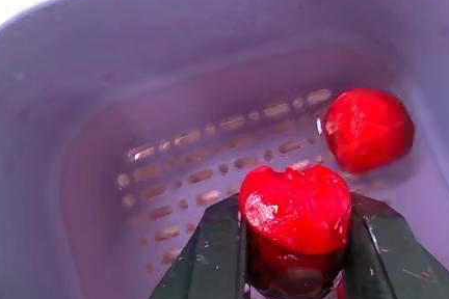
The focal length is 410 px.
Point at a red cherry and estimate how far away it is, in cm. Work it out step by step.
Pixel: (369, 127)
Edge pixels: (328, 146), (405, 108)
Apparent size = sqrt((405 - 328)^2 + (146 - 108)^2) = 86 px
Real size ≈ 2.8 cm
Depth = focal length * real size / apparent size = 410 * 2.8 / 86 = 13.3 cm
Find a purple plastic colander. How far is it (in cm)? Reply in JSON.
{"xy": [124, 104], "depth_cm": 13.7}
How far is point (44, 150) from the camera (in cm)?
12.3
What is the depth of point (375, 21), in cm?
12.8
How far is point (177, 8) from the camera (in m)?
0.101
